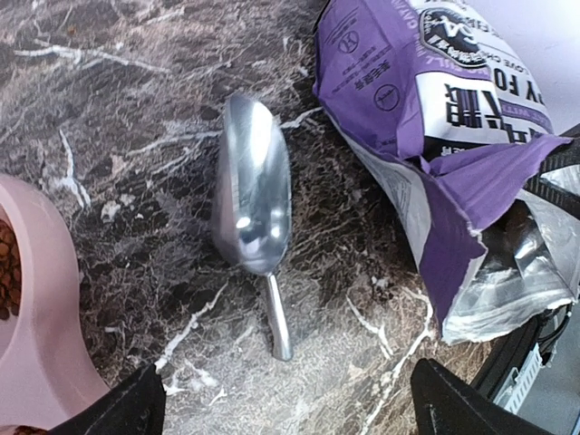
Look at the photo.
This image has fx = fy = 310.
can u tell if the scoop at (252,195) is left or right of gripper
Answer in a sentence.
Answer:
For alignment with the scoop at (252,195), the direction of travel is left.
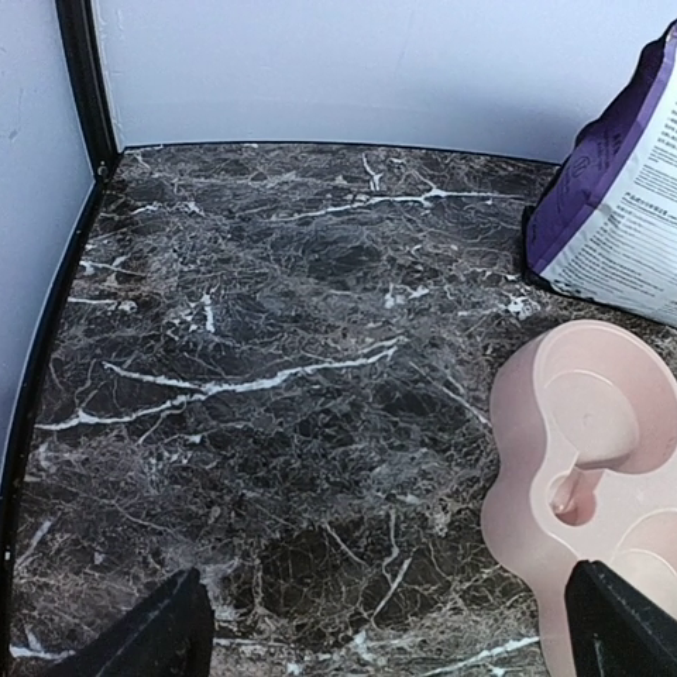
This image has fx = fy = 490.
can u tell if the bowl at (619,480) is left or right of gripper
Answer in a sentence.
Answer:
For alignment with the bowl at (619,480), the direction of travel is right.
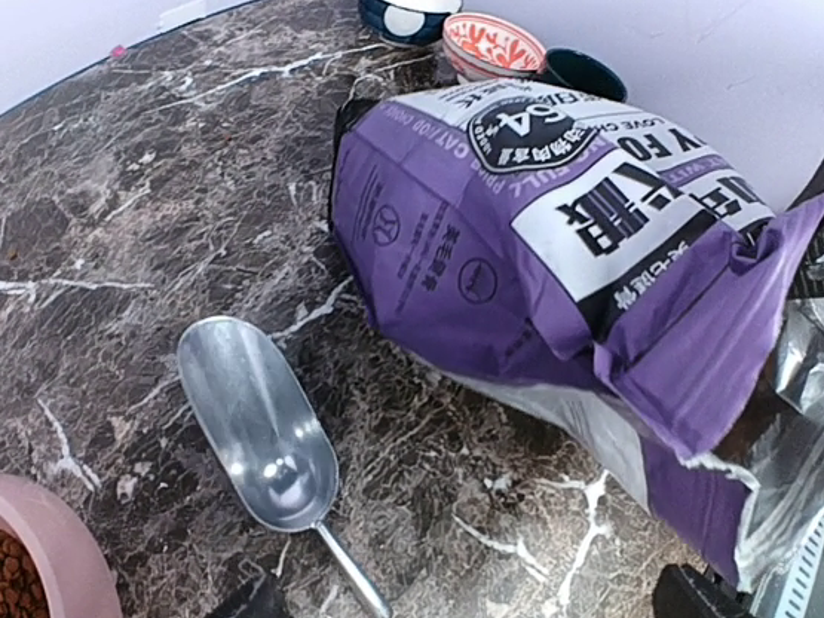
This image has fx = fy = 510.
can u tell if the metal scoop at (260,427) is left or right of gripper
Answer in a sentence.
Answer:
For alignment with the metal scoop at (260,427), the direction of travel is left.
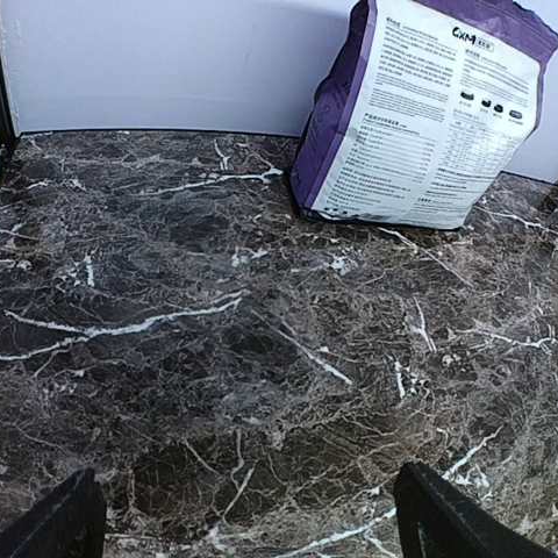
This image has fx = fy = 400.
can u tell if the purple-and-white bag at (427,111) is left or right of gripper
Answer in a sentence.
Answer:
For alignment with the purple-and-white bag at (427,111), the direction of travel is right.
